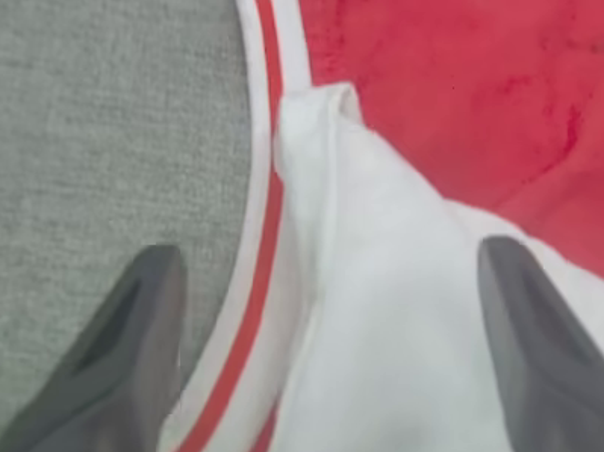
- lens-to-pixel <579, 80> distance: 7.7 inches
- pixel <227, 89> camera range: 7.1 inches
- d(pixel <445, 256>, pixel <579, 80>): 3.2 inches
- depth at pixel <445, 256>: 5.9 inches
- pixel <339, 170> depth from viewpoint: 6.0 inches
